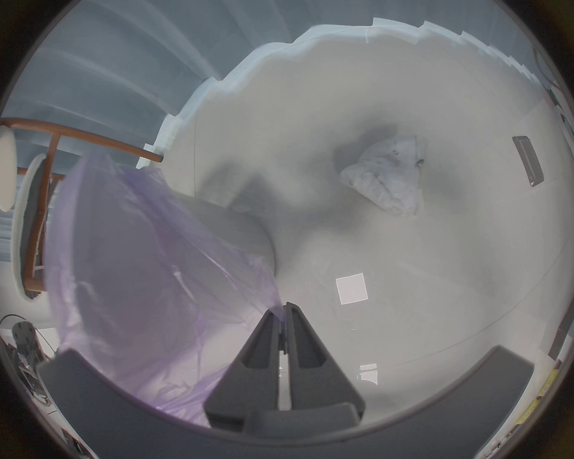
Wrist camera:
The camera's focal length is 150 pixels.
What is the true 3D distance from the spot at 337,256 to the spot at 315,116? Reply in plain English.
Looks like 257 millimetres.
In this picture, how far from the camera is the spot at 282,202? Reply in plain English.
Estimated at 262 millimetres.
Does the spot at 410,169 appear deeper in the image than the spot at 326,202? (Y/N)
N
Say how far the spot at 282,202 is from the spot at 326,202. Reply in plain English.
Best guess: 75 millimetres.
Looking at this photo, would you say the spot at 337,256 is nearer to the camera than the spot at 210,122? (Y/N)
Y
